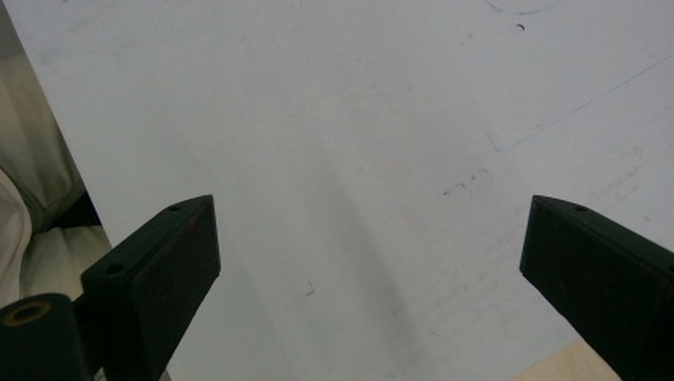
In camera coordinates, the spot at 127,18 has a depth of 24.4 cm.
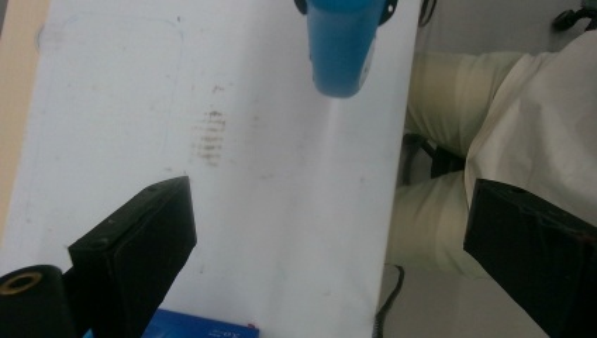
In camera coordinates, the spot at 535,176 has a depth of 38.1 cm.
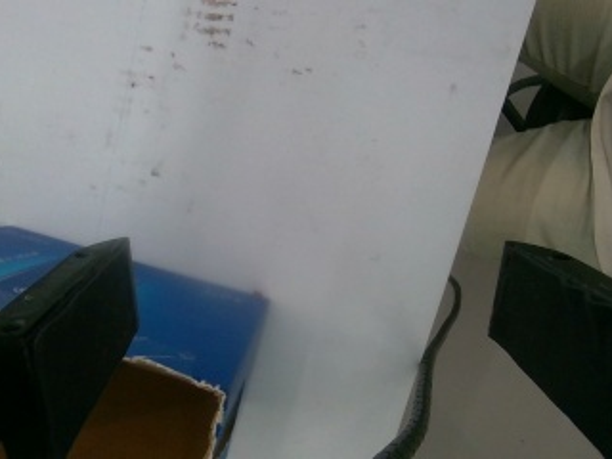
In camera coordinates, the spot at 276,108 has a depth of 33.6 cm.
